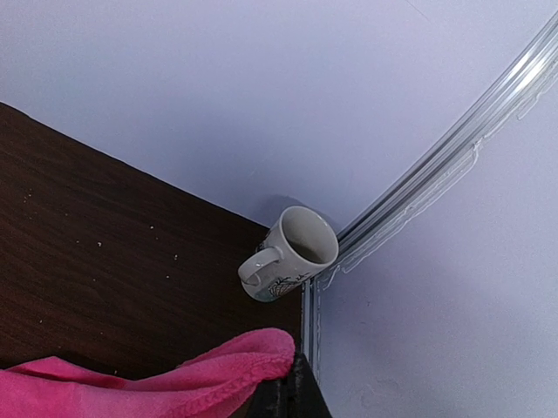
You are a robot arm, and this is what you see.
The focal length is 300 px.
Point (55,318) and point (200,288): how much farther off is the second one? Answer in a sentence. Taking point (55,318) as the reference, point (200,288) is farther away by 14.0 centimeters.
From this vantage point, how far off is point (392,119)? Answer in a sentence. The camera is separated from point (392,119) by 38.8 centimeters.
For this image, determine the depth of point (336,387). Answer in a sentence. Point (336,387) lies at roughly 39.5 centimeters from the camera.
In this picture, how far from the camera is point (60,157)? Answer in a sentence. From the viewpoint of this photo, point (60,157) is 38.4 centimeters away.
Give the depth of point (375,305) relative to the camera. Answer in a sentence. The distance from the camera to point (375,305) comes out to 42.0 centimeters.
